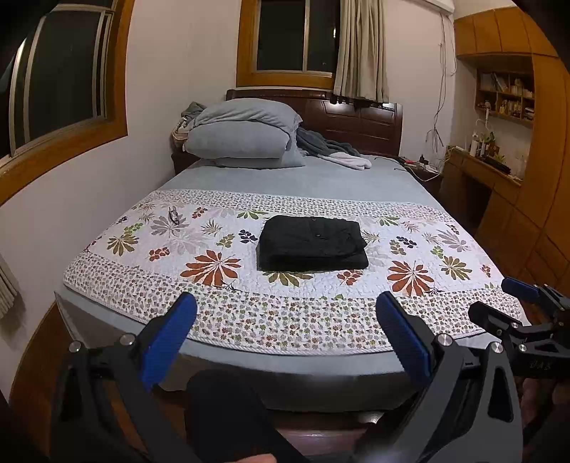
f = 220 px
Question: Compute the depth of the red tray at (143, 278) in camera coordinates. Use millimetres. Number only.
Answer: not in view

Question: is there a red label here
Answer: no

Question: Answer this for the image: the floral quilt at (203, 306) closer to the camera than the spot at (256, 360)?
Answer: no

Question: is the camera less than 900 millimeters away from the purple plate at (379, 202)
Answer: not found

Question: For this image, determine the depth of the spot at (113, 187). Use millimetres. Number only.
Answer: 1169

